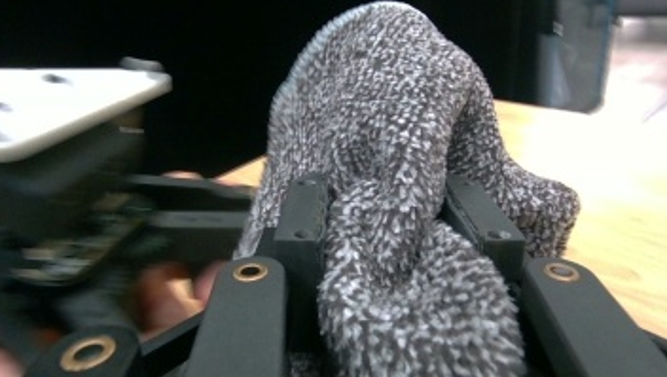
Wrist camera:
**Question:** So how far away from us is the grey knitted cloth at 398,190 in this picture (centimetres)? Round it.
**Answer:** around 8 cm

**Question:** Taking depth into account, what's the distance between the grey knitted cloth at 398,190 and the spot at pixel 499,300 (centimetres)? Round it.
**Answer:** around 3 cm

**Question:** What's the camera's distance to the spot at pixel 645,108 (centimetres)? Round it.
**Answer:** around 173 cm

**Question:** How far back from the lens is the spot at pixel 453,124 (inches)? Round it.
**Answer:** around 4 in

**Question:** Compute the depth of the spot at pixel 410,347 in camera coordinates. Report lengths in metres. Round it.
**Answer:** around 0.06 m

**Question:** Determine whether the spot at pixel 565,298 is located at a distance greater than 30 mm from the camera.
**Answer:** yes

